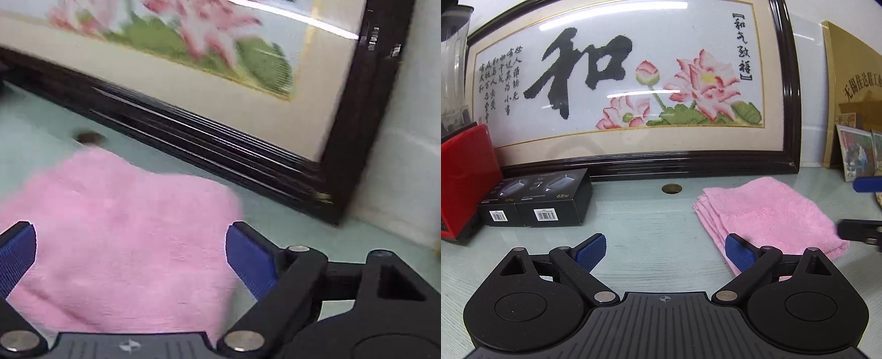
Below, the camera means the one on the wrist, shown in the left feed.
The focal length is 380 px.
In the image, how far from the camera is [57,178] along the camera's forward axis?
0.271m

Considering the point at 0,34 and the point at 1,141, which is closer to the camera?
the point at 1,141

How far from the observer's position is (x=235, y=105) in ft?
1.249

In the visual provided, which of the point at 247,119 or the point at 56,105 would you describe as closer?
the point at 247,119

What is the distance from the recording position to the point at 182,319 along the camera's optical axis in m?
0.200

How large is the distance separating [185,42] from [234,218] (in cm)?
19.7

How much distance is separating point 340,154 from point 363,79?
7.3cm

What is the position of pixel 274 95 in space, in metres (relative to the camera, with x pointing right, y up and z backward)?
(0.055, 0.081, -0.367)

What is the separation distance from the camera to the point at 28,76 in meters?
0.445

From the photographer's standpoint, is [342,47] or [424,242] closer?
[342,47]

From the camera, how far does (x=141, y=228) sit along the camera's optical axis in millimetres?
253

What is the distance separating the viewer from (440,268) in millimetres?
357

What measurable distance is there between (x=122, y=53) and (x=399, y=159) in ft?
1.116

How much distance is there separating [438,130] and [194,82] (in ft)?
0.924

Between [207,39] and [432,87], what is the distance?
0.254 metres

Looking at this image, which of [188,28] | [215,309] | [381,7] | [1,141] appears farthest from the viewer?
[188,28]

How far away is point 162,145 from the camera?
40.7 cm

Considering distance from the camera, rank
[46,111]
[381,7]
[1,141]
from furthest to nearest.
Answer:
[46,111]
[1,141]
[381,7]

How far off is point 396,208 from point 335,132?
0.143m

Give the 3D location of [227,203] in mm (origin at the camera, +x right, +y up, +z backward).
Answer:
(6, -19, -304)

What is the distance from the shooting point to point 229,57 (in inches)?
14.62

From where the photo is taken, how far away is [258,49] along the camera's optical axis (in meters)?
0.361

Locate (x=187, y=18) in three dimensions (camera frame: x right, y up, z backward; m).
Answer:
(-0.030, 0.168, -0.375)
